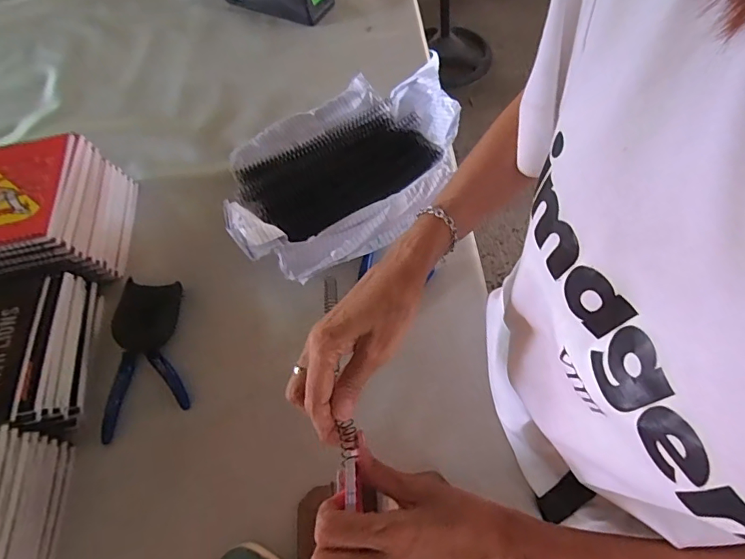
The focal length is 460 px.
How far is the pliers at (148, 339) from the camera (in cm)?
50.2
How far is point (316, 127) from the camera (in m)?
0.564
